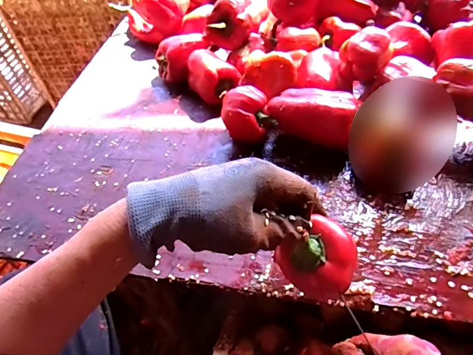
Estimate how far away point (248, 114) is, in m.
0.498
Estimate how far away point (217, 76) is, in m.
0.567
